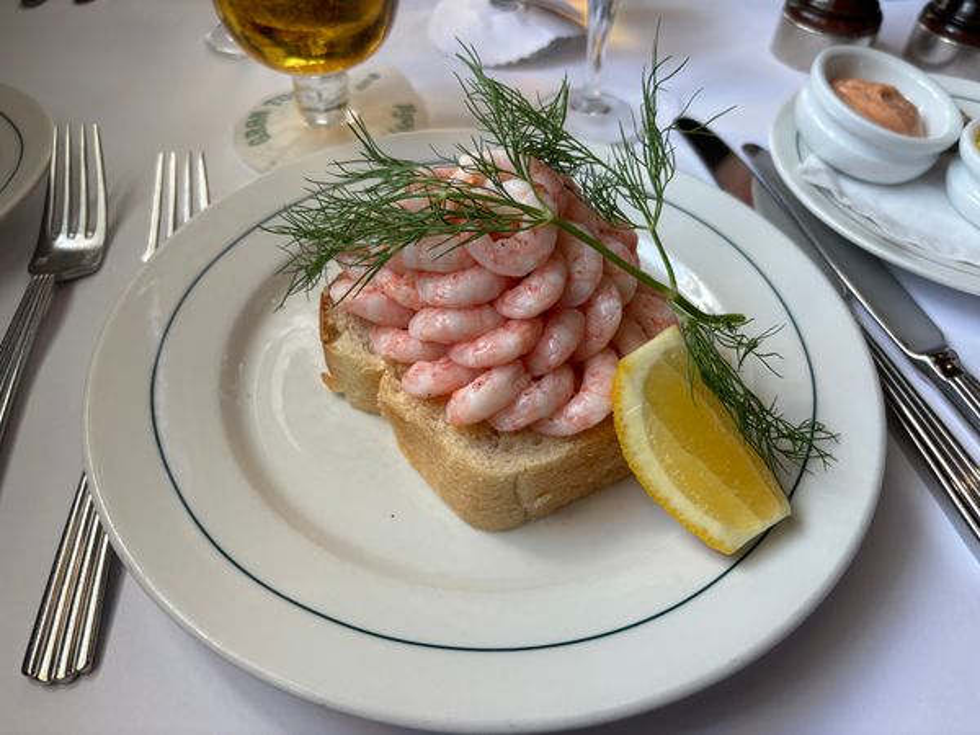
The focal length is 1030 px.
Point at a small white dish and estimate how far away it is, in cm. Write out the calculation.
Position in the image: (866, 134)
Opposite edges: (801, 90), (951, 144)
Size in the image = sqrt((951 - 801)^2 + (144 - 90)^2) = 159 px
True size: about 6.3 cm
Distance = focal length * true size / size in the image = 1030 * 6.3 / 159 = 40.8 cm
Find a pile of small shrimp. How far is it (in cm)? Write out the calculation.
Position in the image: (510, 314)
Opposite edges: (334, 301), (670, 314)
Size in the image = sqrt((670 - 334)^2 + (314 - 301)^2) = 336 px
True size: about 10.1 cm
Distance = focal length * true size / size in the image = 1030 * 10.1 / 336 = 31.0 cm
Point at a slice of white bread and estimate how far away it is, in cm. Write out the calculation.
Position in the image: (467, 451)
Opposite edges: (324, 353), (579, 497)
Size in the image = sqrt((579 - 324)^2 + (497 - 353)^2) = 293 px
True size: about 8.9 cm
Distance = focal length * true size / size in the image = 1030 * 8.9 / 293 = 31.3 cm
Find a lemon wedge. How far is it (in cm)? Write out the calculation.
Position in the image: (691, 448)
Opposite edges: (629, 355), (750, 539)
Size in the image = sqrt((750 - 629)^2 + (539 - 355)^2) = 220 px
True size: about 6.1 cm
Distance = focal length * true size / size in the image = 1030 * 6.1 / 220 = 28.6 cm
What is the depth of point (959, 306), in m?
0.38
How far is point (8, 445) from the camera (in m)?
0.33
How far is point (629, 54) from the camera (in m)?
0.51
